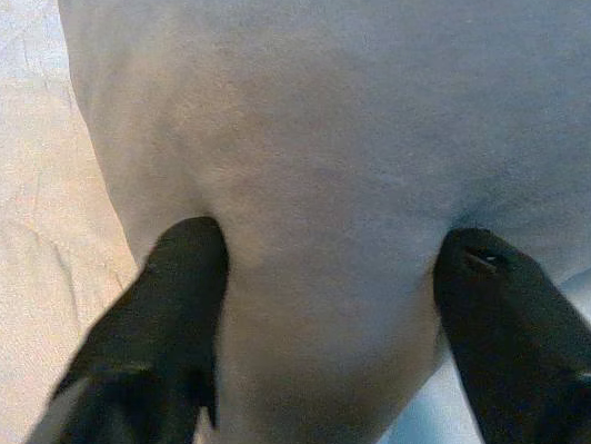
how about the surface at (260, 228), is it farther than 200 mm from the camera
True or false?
False
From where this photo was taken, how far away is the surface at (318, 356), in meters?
0.093 m
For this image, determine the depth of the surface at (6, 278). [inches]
7.8 in
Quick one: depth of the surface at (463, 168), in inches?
3.2 in
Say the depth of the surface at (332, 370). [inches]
3.7 in
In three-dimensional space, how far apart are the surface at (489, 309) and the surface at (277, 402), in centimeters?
5.0 cm
